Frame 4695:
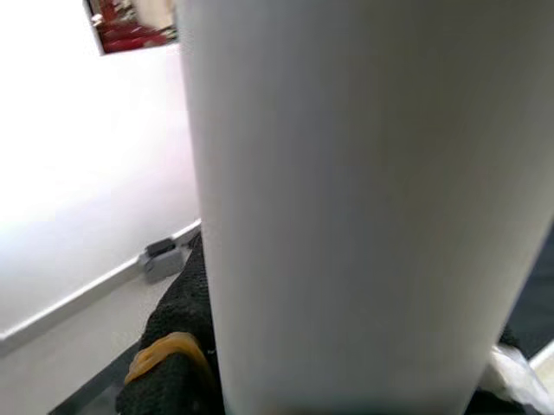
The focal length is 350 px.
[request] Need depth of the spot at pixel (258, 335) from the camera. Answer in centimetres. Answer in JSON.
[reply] {"answer_cm": 6.1}
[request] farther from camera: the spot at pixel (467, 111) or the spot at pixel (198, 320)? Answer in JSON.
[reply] {"answer": "spot at pixel (198, 320)"}
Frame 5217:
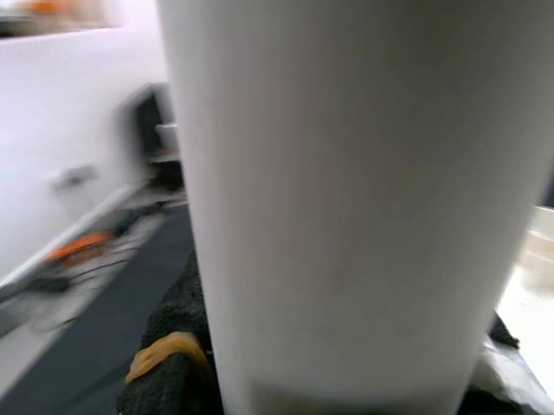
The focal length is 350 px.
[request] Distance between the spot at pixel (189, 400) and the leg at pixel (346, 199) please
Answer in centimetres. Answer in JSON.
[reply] {"answer_cm": 4.8}
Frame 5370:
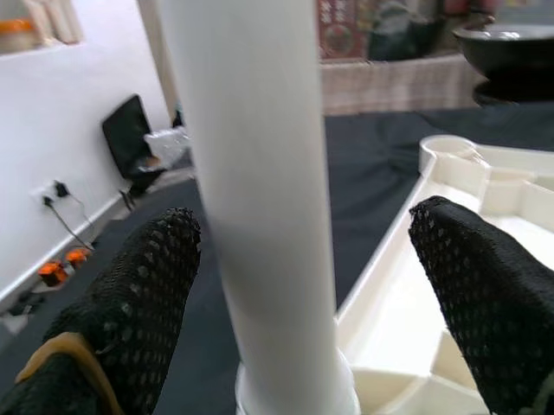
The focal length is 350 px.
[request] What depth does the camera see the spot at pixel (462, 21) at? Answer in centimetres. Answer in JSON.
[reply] {"answer_cm": 100.1}
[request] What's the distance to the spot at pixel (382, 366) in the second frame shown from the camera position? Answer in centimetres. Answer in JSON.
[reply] {"answer_cm": 6.2}
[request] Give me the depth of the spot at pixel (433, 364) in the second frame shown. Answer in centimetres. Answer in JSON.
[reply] {"answer_cm": 6.4}
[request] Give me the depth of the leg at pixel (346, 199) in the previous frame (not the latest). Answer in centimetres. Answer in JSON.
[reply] {"answer_cm": 4.8}
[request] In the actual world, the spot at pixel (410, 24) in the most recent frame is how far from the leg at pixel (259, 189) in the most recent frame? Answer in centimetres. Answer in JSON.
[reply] {"answer_cm": 106.2}
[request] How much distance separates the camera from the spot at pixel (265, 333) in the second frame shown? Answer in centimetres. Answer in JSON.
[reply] {"answer_cm": 6.1}
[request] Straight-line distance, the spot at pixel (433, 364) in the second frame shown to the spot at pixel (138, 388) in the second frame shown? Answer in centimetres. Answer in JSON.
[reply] {"answer_cm": 5.4}
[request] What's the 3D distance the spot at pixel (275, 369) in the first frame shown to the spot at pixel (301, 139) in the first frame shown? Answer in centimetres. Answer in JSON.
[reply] {"answer_cm": 4.1}
